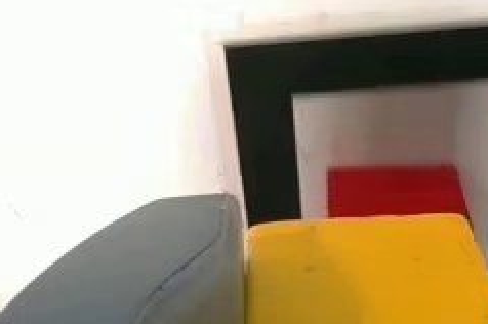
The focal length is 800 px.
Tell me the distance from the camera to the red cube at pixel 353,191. 24.4 cm
